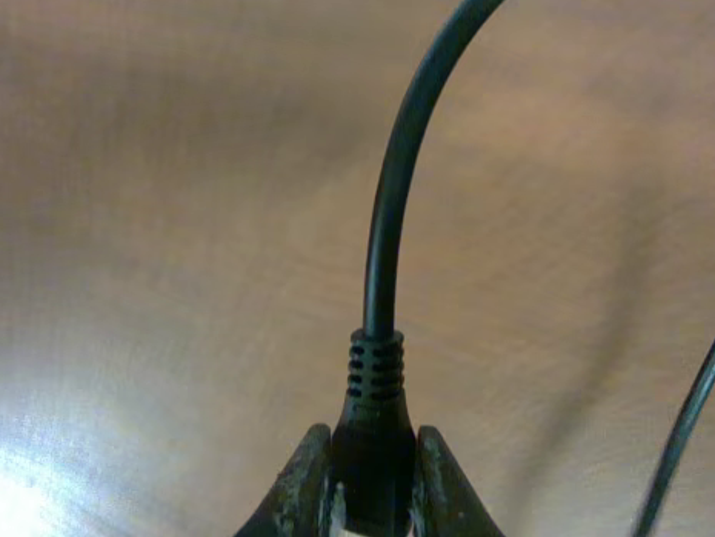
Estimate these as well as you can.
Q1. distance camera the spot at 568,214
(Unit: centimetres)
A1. 24.0 cm

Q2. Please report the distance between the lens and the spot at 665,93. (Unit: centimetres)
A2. 23.7 cm

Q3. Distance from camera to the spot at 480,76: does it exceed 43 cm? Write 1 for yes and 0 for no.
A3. 0

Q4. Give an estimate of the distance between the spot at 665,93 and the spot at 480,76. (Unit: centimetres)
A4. 9.0 cm

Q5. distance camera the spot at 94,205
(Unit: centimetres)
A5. 30.2 cm

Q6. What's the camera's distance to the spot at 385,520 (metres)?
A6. 0.087 m

